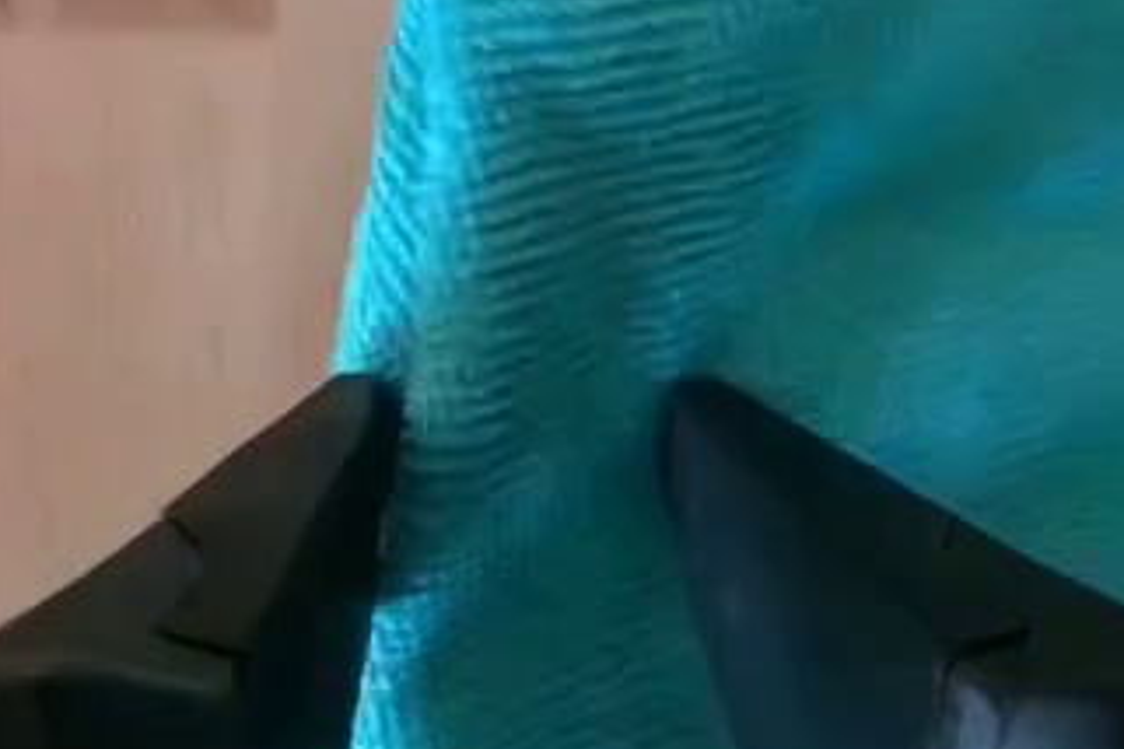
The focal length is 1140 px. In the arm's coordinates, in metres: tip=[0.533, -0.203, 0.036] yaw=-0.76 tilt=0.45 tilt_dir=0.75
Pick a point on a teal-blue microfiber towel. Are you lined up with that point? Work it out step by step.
Teal-blue microfiber towel: pixel (992, 124)
Spot straight below the gripper: (540, 435)
Gap right in the picture ≈ 0.053 m
Gap up in the picture ≈ 0.033 m
Picture right, in the arm's axes = (cos(yaw), sin(yaw)) = (cos(-0.76), sin(-0.76)) = (0.725, -0.689)
Picture up, in the arm's axes = (-sin(yaw), cos(yaw)) = (0.689, 0.725)
Move = gap right × picture right + gap up × picture up = 0.053 × (0.725, -0.689) + 0.033 × (0.689, 0.725) = (0.061, -0.013) m
New position = tip + move = (0.533, -0.203) + (0.061, -0.013) = (0.594, -0.216) m
Distance to move = √(0.061² + (-0.013)²) = 0.062 m
Lined up (within 0.02 m)? 0.062 ≥ 0.02, so no
